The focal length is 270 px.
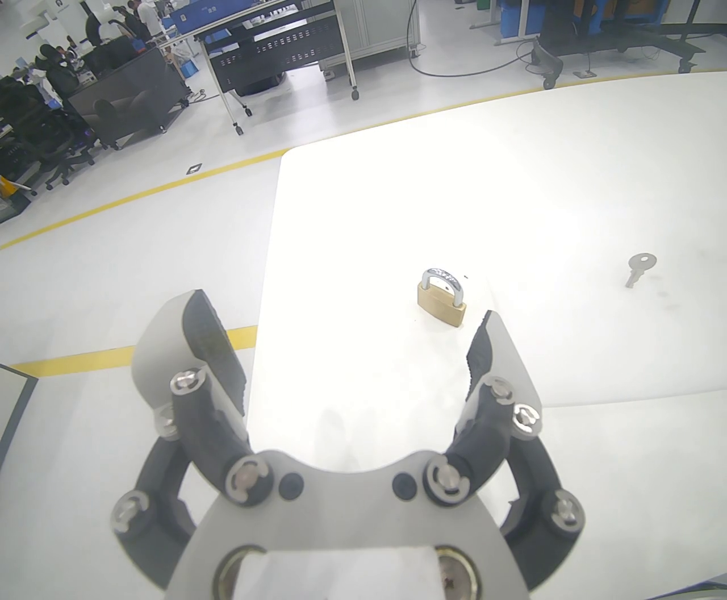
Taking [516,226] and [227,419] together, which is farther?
[516,226]

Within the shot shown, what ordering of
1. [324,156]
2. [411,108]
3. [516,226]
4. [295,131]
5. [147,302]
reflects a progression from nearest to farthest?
[516,226] → [324,156] → [147,302] → [411,108] → [295,131]

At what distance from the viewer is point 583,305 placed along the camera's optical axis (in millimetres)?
229

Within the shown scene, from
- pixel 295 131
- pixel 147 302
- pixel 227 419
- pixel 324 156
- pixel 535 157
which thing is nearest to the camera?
pixel 227 419

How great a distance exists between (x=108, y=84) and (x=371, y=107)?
2.61 m

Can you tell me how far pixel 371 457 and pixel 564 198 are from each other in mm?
337

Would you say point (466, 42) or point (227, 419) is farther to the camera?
point (466, 42)

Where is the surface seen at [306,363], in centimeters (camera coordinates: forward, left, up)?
(25.6, 4.4, -6.1)

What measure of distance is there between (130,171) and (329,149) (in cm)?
289.0

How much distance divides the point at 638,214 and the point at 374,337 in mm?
307

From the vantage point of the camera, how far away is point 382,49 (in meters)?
2.40

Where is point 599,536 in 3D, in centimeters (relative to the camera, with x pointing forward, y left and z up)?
(15.4, -15.7, -15.1)

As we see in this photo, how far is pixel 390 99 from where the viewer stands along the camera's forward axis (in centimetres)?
202.9

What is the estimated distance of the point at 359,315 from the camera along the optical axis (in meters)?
0.27

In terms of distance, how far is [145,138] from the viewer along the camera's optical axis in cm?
278.8

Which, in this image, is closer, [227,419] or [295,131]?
[227,419]

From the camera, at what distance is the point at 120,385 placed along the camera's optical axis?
1114mm

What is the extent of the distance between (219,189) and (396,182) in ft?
5.94

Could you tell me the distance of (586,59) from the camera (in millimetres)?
1803

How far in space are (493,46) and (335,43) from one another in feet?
4.75

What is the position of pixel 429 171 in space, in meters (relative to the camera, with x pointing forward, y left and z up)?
(0.367, -0.103, 0.174)

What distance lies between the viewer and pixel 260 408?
242mm

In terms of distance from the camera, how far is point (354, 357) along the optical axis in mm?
250
